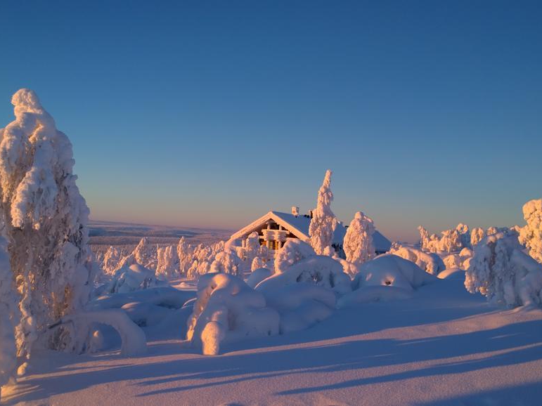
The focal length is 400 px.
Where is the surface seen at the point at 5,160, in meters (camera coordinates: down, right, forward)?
(-0.69, -4.29, 6.70)

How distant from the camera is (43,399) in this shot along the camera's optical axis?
216 inches

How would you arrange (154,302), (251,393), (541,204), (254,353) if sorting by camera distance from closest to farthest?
(251,393)
(254,353)
(154,302)
(541,204)

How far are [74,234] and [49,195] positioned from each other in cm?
109

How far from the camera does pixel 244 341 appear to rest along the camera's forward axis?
7915 mm

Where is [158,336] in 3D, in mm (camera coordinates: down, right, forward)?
(2994, -2508, 9083)

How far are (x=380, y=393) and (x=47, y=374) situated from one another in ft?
16.6

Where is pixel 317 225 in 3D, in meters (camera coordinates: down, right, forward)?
(2.01, 4.23, 35.81)

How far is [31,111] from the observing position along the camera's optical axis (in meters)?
7.36

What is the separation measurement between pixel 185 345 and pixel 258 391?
10.1 ft

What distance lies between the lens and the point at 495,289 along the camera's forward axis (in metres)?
9.40

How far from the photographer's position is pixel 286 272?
13769mm

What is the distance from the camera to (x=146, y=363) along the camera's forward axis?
22.1ft

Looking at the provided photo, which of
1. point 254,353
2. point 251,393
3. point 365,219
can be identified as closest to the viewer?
point 251,393

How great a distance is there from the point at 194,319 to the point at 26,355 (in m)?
3.13

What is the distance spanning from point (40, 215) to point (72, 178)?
3.32 ft

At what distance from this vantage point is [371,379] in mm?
5616

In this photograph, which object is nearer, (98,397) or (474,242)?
(98,397)

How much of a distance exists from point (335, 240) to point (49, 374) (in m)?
38.5

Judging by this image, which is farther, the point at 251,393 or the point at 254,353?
the point at 254,353

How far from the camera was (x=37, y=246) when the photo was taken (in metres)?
7.27

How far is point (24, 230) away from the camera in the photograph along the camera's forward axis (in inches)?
280
